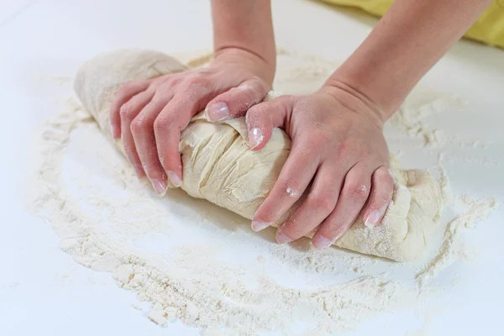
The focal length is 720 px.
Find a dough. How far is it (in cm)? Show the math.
Location: (251, 168)
Endpoints: (77, 77), (425, 241)
Size in the image = √((425 − 77)² + (241 − 77)²) = 385 px
True size ≈ 36.0 cm
Distance from the camera = focal length × true size / size in the image = 720 × 36.0 / 385 = 67.3 cm
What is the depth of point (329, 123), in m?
0.68
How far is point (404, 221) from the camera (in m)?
0.65
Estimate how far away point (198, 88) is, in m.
0.70
